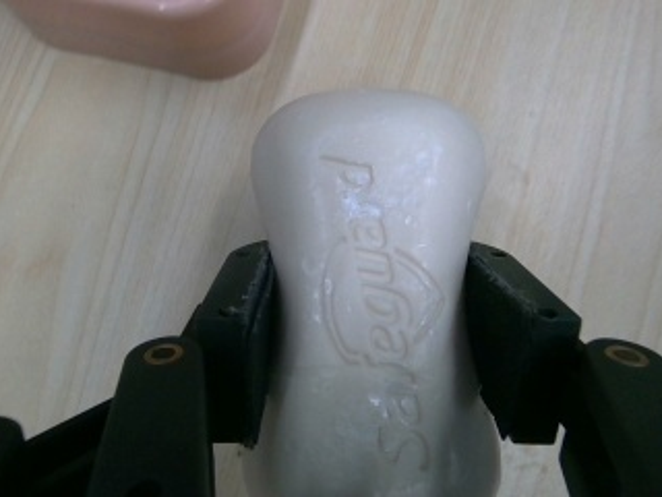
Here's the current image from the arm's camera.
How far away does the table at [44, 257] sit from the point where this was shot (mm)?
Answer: 139
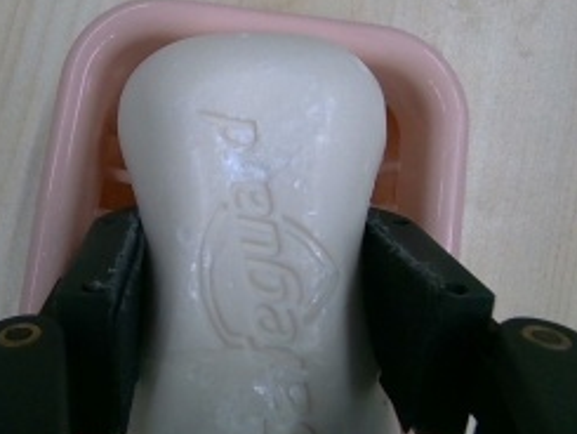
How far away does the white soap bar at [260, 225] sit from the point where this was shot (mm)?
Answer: 76
